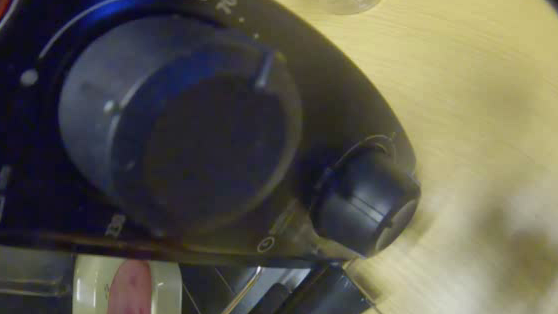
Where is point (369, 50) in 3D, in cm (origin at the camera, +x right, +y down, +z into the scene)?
(6.7, -8.2, 20.0)

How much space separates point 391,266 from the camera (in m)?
0.15

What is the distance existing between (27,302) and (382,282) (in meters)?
0.35

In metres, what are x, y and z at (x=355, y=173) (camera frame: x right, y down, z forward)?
(0.022, 0.004, 0.090)

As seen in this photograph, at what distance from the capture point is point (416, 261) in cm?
14.2

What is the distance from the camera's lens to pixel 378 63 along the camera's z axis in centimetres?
19.3

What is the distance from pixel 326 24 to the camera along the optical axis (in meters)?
0.23

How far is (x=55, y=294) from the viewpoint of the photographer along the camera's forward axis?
267 mm

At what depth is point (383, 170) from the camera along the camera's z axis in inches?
3.60

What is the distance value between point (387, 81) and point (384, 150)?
0.10 meters

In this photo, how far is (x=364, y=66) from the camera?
19.9 cm

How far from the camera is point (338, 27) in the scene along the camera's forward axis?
222 millimetres

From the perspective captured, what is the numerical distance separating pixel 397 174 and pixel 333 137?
0.97 inches

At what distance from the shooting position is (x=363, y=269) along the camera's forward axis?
6.14 inches

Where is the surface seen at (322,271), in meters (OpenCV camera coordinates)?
(0.024, 0.059, 0.145)
